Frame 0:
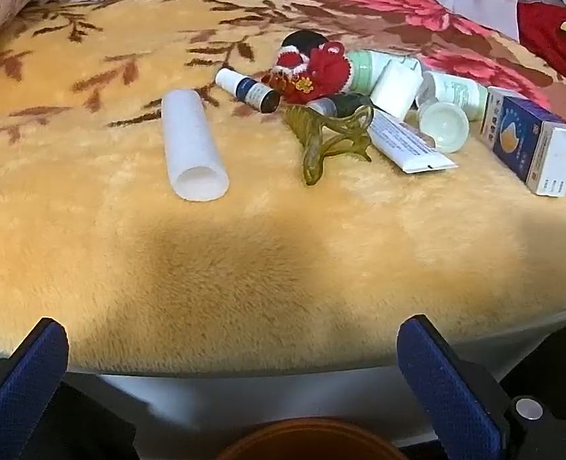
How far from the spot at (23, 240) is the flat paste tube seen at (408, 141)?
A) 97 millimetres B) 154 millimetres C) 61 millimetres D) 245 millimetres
D)
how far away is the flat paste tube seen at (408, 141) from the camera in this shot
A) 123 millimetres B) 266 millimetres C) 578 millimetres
B)
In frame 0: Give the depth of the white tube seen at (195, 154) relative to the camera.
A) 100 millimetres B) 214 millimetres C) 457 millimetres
B)
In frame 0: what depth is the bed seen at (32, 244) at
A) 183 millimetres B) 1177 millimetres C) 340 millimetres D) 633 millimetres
A)
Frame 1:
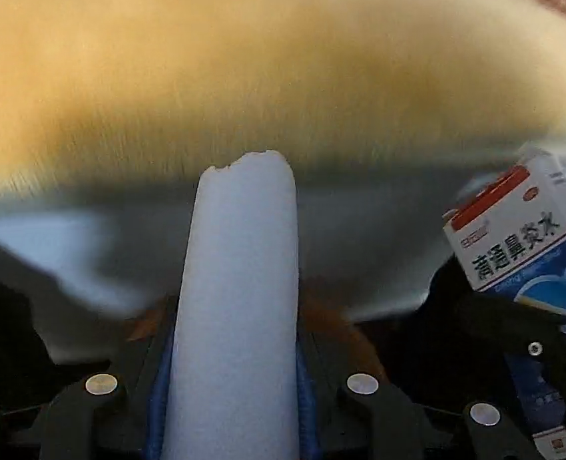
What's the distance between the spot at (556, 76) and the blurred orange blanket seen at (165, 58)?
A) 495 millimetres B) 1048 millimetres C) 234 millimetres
C)
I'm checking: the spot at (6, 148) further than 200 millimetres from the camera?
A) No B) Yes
A)
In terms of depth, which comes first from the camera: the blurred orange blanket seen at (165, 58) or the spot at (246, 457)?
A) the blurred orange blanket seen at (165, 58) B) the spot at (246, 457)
B)
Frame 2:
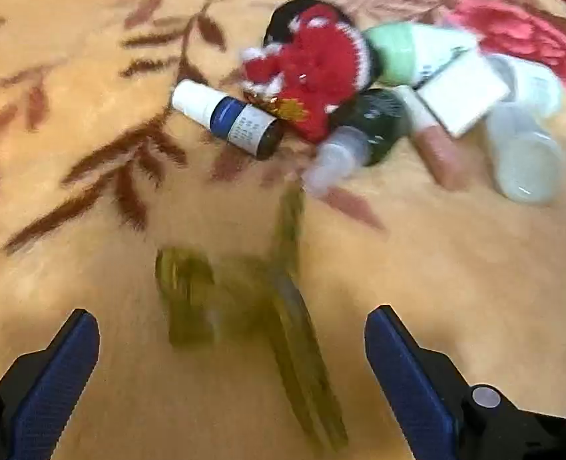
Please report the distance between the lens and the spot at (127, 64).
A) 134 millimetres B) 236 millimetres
B)
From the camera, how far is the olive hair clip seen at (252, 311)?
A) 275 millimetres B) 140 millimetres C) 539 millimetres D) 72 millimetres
B)
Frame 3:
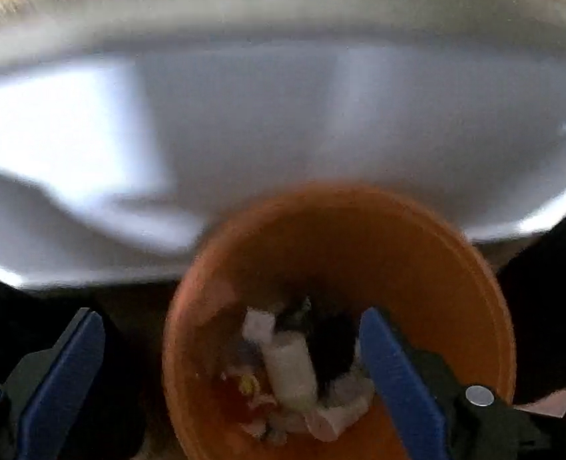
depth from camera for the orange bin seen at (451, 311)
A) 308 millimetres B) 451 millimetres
A)
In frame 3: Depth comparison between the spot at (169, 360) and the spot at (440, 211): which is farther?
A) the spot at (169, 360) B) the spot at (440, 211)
B)
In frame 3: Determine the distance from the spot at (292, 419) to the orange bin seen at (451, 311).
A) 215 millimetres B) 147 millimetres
A)
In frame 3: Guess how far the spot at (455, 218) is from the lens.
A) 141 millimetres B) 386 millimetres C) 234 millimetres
B)
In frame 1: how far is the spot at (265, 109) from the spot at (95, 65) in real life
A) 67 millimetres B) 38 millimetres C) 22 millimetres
A)
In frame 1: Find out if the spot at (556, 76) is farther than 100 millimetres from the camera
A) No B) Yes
B)
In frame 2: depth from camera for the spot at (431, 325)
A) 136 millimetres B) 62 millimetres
A)
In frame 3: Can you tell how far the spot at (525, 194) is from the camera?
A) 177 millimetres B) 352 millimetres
B)
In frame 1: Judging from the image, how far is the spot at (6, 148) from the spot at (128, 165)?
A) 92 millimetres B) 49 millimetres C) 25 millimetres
B)
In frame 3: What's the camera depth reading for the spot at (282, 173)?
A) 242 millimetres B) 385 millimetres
A)
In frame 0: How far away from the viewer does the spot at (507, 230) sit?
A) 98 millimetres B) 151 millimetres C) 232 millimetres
C)
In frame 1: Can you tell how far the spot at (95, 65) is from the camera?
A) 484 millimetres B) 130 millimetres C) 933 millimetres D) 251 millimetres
B)
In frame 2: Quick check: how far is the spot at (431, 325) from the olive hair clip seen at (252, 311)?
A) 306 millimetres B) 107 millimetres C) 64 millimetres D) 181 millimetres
C)
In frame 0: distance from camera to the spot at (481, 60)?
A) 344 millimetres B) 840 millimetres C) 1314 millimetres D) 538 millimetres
D)
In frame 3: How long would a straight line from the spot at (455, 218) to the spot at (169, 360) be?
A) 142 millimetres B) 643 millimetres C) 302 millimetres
C)
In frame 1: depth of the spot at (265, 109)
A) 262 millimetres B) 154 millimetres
B)
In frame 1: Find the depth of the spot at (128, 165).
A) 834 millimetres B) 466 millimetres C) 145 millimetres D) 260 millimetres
C)
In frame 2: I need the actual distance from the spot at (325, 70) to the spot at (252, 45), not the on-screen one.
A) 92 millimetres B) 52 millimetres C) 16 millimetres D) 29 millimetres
A)
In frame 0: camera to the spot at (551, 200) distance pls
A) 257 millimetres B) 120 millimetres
A)
